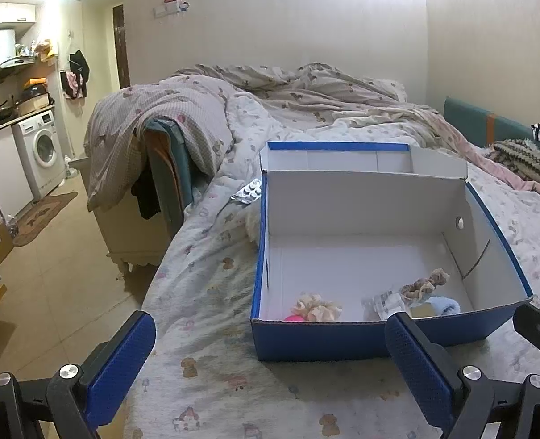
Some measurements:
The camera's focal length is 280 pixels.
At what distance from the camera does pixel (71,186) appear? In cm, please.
224.4 centimetres
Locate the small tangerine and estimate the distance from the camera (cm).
I don't see a small tangerine.
